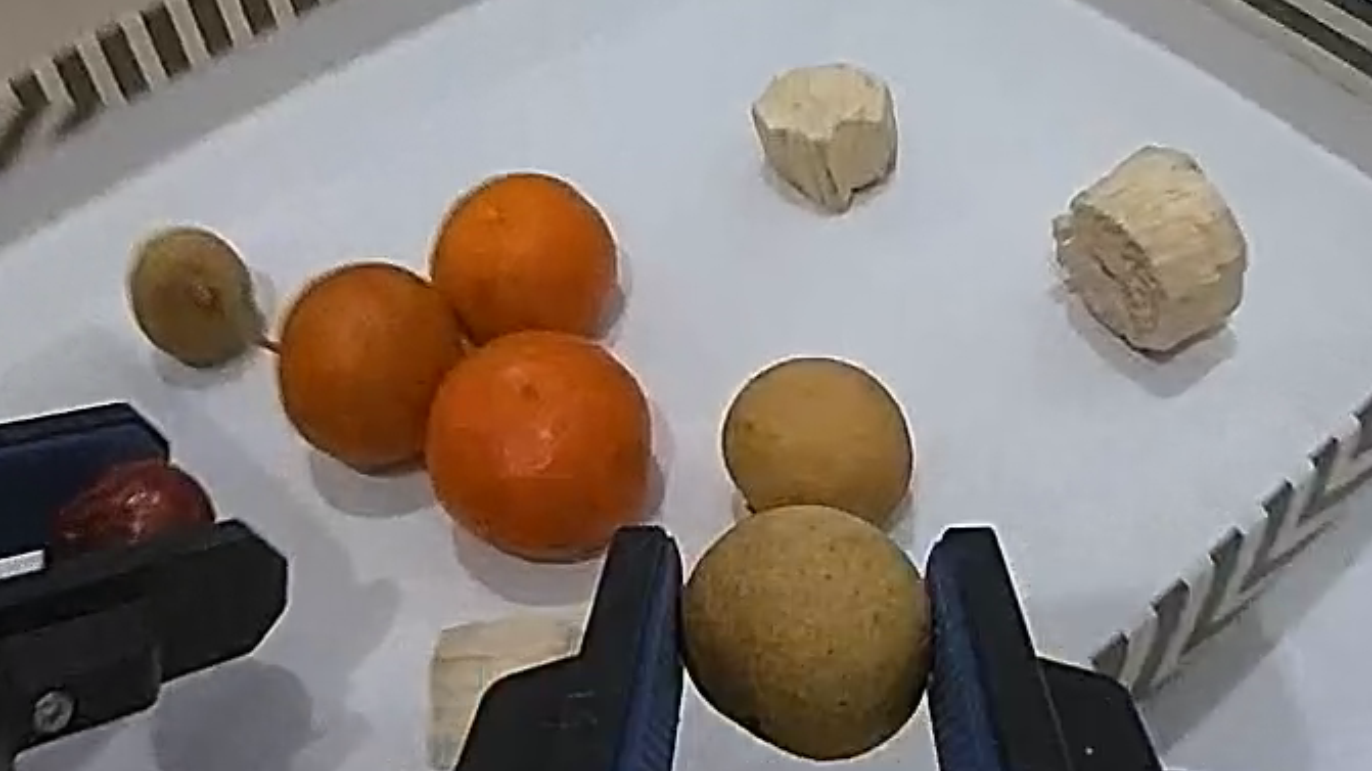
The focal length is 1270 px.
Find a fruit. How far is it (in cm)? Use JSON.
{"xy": [536, 428], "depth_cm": 17.3}
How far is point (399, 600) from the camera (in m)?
0.184
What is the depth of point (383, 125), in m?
0.266
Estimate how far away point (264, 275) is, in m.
0.237
